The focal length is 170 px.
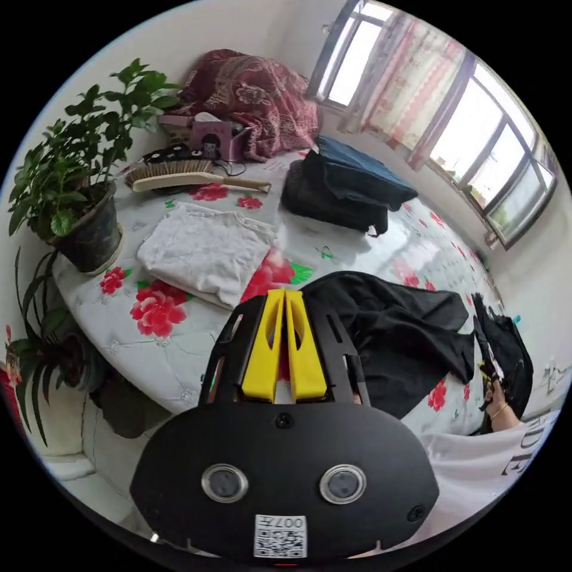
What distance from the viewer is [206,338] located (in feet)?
1.095

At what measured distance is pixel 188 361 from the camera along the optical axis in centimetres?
29.6

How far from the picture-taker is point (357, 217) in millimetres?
625

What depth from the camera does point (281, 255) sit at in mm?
491

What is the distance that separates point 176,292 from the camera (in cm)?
36.4

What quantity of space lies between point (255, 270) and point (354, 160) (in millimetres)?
550

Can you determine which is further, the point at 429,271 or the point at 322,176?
the point at 429,271

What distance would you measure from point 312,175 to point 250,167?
1.442 feet

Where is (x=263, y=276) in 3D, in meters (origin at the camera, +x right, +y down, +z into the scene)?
(-0.069, -0.037, 0.442)

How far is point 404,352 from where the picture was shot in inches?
17.03

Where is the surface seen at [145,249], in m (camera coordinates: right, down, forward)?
(-0.367, -0.103, 0.324)

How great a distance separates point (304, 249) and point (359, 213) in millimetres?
317

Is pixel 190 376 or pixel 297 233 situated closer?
pixel 190 376

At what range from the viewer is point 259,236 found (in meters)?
0.471

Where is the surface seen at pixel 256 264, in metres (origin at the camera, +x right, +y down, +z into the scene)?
(-0.087, -0.068, 0.433)

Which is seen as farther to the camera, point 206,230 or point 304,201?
point 304,201

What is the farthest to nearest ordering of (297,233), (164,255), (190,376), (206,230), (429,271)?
(429,271)
(297,233)
(206,230)
(164,255)
(190,376)

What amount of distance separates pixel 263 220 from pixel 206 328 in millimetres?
402

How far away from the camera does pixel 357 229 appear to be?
669 mm

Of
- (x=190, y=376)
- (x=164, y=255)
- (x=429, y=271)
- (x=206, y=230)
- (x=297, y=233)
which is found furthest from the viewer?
(x=429, y=271)

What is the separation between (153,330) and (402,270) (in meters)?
0.886

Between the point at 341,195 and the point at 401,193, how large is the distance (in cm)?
25.5

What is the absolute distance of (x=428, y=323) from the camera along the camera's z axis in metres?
0.472
